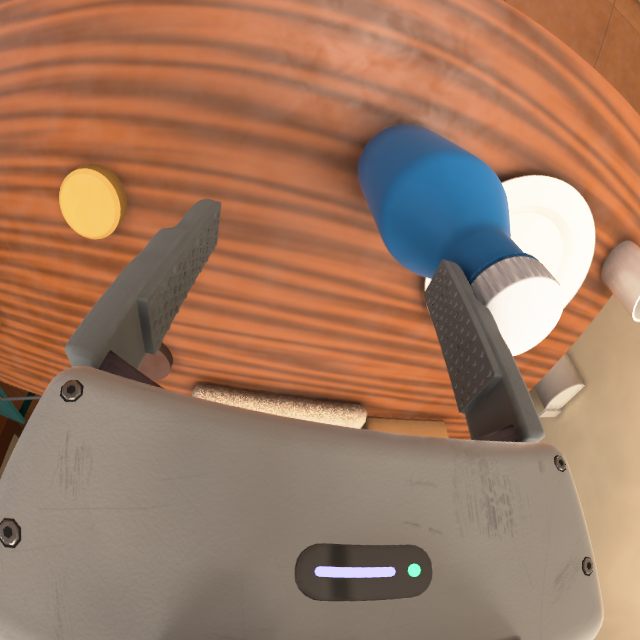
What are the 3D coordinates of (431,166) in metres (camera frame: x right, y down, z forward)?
(0.066, -0.090, 0.170)

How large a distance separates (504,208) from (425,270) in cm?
6.3

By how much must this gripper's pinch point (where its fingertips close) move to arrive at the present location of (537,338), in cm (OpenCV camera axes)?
(10.1, 4.1, -0.8)

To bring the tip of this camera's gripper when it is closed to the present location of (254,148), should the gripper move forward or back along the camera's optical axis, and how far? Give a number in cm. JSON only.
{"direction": "forward", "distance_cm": 12.8}

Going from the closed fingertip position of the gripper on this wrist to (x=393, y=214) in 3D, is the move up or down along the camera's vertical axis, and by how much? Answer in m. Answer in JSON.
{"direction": "up", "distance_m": 0.033}

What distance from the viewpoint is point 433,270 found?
18.0cm

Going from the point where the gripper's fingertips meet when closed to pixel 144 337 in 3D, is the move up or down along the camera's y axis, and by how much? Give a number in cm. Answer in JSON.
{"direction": "down", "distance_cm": 3.7}

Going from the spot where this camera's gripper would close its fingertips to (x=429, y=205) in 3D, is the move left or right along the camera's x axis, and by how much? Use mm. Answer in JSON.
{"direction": "right", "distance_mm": 56}

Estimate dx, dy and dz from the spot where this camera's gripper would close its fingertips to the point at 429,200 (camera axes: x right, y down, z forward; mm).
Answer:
(57, -35, 24)

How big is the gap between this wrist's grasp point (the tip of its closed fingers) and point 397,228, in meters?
0.068

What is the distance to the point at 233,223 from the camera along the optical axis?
324 mm

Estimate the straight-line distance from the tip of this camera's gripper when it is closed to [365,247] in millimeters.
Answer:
217

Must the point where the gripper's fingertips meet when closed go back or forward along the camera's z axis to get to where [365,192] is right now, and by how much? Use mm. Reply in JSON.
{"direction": "forward", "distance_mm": 109}

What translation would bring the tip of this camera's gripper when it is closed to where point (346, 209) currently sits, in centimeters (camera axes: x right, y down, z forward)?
(2.2, -8.1, 17.6)

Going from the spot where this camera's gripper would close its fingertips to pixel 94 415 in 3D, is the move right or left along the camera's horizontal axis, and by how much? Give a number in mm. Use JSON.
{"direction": "left", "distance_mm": 38}

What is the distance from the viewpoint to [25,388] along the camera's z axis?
0.540 m

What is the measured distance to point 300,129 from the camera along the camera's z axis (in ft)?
0.856

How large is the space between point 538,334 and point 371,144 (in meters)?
0.210

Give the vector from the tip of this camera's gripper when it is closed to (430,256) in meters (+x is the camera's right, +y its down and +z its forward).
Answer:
(0.057, -0.004, 0.031)

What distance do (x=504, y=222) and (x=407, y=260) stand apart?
6.7 centimetres
